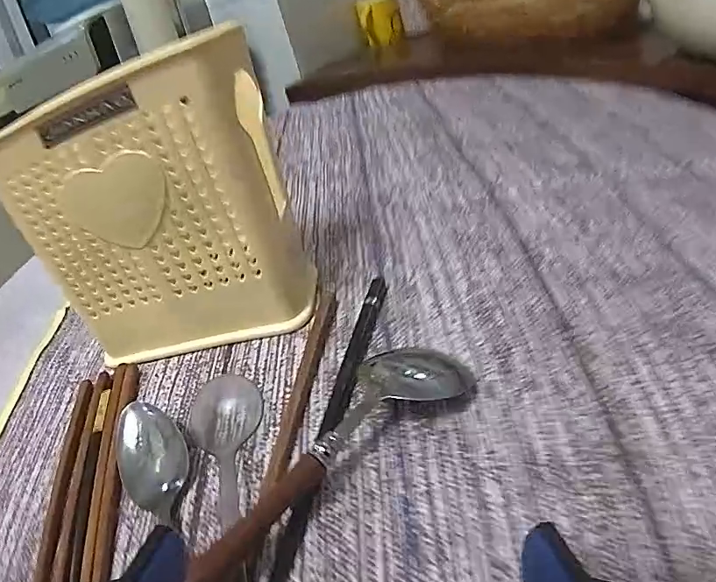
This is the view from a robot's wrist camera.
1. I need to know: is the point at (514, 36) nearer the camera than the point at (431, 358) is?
no
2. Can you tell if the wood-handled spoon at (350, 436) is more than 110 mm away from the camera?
yes
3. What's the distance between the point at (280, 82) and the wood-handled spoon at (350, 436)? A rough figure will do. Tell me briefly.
I get 893 mm.
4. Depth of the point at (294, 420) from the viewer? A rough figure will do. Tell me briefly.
Roughly 223 mm from the viewpoint.
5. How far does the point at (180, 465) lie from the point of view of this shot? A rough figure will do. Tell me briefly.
The point at (180, 465) sits about 211 mm away.
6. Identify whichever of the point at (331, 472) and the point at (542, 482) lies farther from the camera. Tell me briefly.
The point at (331, 472), I'd say.
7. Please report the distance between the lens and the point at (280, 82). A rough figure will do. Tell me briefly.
Roughly 966 mm from the viewpoint.
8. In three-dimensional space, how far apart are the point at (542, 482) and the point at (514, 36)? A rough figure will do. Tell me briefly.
Roughly 728 mm in a straight line.
